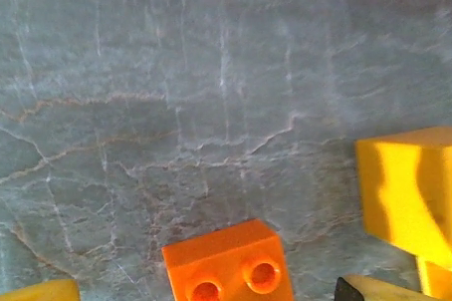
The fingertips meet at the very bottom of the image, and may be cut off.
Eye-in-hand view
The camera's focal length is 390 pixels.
Quick one: is the yellow block at pixel [441, 186] leftward of the tool tip?
No.

In the wrist image, what vertical offset does the yellow block at pixel [441, 186] have from the end effector's pointing axis (inches)? Answer in a sentence.
The up/down move of the end effector in its own frame that lines it up with the yellow block at pixel [441, 186] is 0.9 inches up.

how much further forward from the gripper tips to the yellow block at pixel [441, 186]
[inches] Answer in a sentence.
Moving straight along its axis, the tool tip reaches the level of the yellow block at pixel [441, 186] after 0.6 inches.

Euclidean distance, fingertips → the orange lego at pixel [229, 278] (inches)? Answer in a sentence.
The straight-line distance between the gripper tips and the orange lego at pixel [229, 278] is 0.5 inches.

